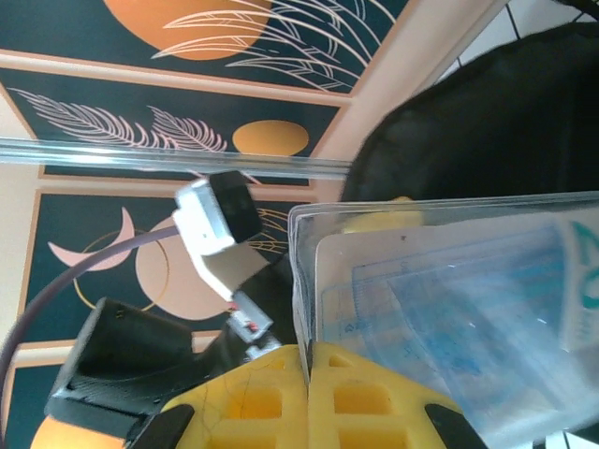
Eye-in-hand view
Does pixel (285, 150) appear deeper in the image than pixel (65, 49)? yes
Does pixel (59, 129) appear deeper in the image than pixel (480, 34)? yes
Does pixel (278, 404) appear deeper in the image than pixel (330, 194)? no
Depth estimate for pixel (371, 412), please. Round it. 0.07 m
